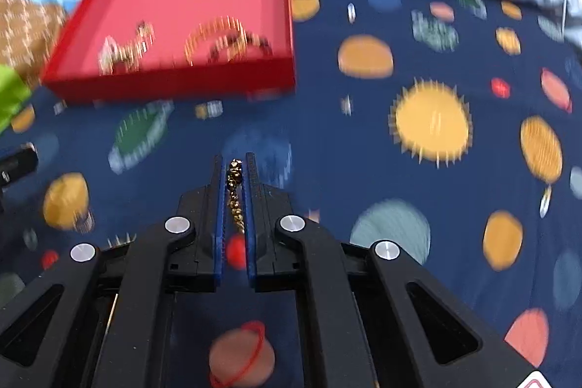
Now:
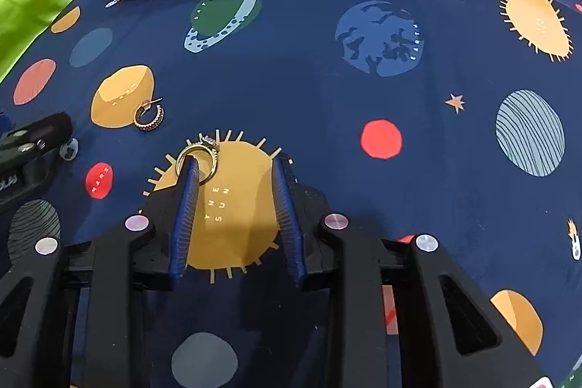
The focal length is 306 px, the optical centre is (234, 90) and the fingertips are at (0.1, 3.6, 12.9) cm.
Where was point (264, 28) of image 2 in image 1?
[168, 154]
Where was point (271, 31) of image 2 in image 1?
[172, 156]
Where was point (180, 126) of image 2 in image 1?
[104, 232]
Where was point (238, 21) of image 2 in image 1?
[149, 144]
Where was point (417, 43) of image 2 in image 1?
[288, 164]
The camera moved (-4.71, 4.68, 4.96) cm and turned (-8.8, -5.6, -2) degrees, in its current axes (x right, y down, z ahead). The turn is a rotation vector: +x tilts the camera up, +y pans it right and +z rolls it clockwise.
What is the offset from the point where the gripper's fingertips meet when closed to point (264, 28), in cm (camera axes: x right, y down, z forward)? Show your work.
Same point in image 1: (168, 154)
Lens distortion: small
Corrected for the turn = (168, 154) rotated by (8.8, 5.6, 2) degrees = (198, 104)
Parallax in y = 104 - 28 = 76 px
Pixels from centre = 104 - 90 = 14 px
Depth = (focal length · move down - pixels from centre · move ahead) / parallax = (306 · 4.68 - 14 · 4.96) / 76 = (1432.08 - 69.44) / 76 = 1362.64 / 76 = 17.9 cm
Right of the camera = (x - centre x) · depth / focal length = (264 - 234) · 17.9 / 306 = 1.8 cm
Down from the camera = (y - centre y) · depth / focal length = (28 - 90) · 17.9 / 306 = -3.6 cm
Offset = (right, down, depth) - fingertips = (1.8, -3.6, 17.9) - (0.1, 3.6, 12.9) = (1.7, -7.2, 5.0) cm
Is that point where the fingertips would close? no
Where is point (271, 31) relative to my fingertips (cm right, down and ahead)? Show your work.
Same point in image 1: (172, 156)
Lens distortion: small
Corrected for the turn = (172, 156) rotated by (8.8, 5.6, 2) degrees = (202, 106)
Parallax in y = 106 - 31 = 75 px
Pixels from centre = 106 - 90 = 16 px
Depth = (focal length · move down - pixels from centre · move ahead) / parallax = (306 · 4.68 - 16 · 4.96) / 75 = (1432.08 - 79.36) / 75 = 1352.72 / 75 = 18.0 cm
Right of the camera = (x - centre x) · depth / focal length = (271 - 234) · 18.0 / 306 = 2.2 cm
Down from the camera = (y - centre y) · depth / focal length = (31 - 90) · 18.0 / 306 = -3.5 cm
Offset = (right, down, depth) - fingertips = (2.2, -3.5, 18.0) - (0.1, 3.6, 12.9) = (2.1, -7.1, 5.1) cm
Is that point where the fingertips would close? no
